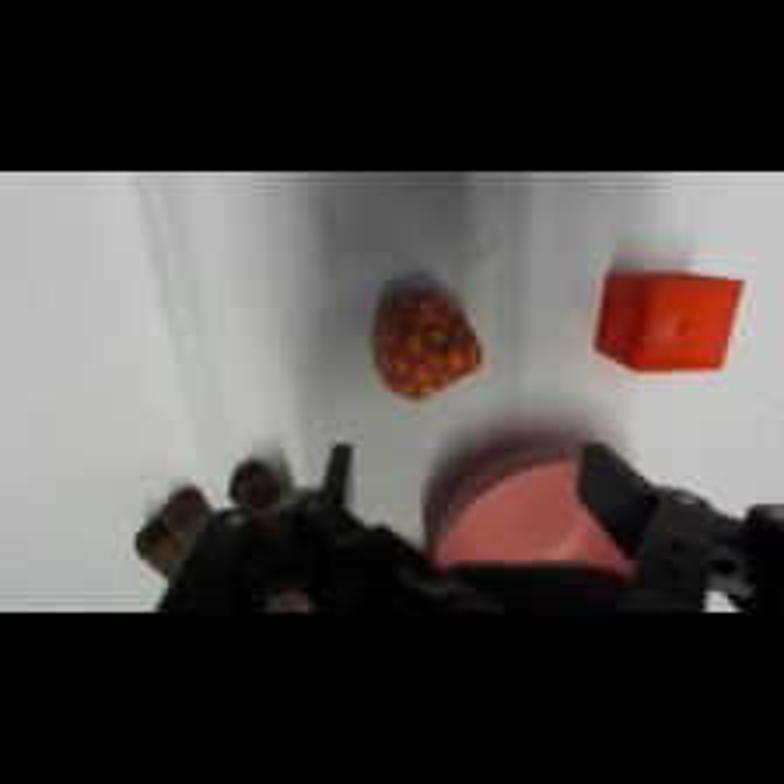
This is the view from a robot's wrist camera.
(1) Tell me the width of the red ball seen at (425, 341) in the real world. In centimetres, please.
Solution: 6.2 centimetres
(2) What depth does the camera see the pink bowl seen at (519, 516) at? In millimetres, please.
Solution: 357 millimetres
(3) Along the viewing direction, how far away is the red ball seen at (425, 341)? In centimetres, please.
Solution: 25.4 centimetres
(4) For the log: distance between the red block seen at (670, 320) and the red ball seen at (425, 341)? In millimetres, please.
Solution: 151 millimetres
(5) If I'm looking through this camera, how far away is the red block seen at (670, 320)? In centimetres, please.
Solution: 26.0 centimetres
